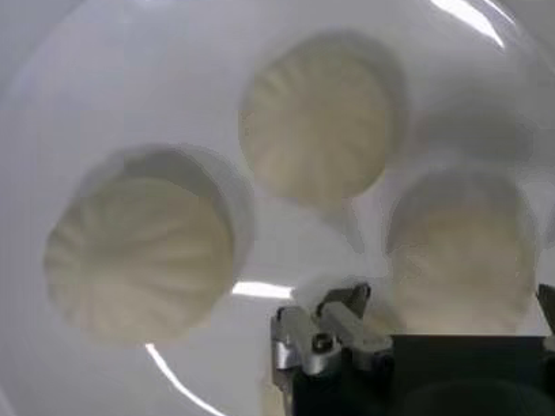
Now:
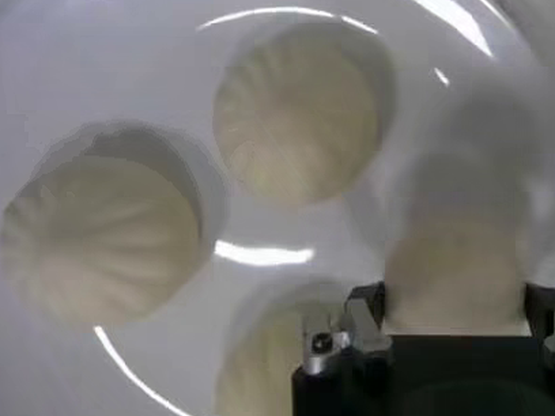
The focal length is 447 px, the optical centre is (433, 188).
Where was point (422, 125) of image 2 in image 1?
[435, 122]
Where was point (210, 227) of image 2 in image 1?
[240, 239]
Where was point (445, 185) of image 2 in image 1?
[462, 177]
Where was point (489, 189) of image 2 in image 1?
[504, 177]
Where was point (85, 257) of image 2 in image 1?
[129, 274]
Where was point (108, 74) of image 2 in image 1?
[133, 99]
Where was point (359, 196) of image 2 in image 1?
[381, 195]
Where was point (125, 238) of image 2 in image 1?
[166, 253]
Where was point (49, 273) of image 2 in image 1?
[97, 293]
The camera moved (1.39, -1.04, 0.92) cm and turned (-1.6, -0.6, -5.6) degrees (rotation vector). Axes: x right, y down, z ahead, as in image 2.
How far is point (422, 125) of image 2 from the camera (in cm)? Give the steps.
In image 1: (435, 122)
Lens distortion: small
With the camera's turn undone = (435, 122) rotated by (1.6, 0.6, 5.6) degrees = (447, 110)
Disparity in x = 447 − 422 = 25 px
Pixels from centre = 447 − 433 = 14 px
Depth = (focal length × move right − pixels from centre × move ahead) / disparity = (447 × 1.39 − 14 × 0.92) / 25 = (621.33 − 12.88) / 25 = 608.45 / 25 = 24.3 cm
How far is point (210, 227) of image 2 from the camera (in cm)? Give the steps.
In image 1: (240, 239)
Lens distortion: small
With the camera's turn undone = (240, 239) rotated by (1.6, 0.6, 5.6) degrees = (243, 208)
Disparity in x = 243 − 210 = 33 px
Pixels from centre = 243 − 433 = -190 px
Depth = (focal length × move right − pixels from centre × move ahead) / disparity = (447 × 1.39 − (-190) × 0.92) / 33 = (621.33 − (-174.8)) / 33 = 796.13 / 33 = 24.1 cm
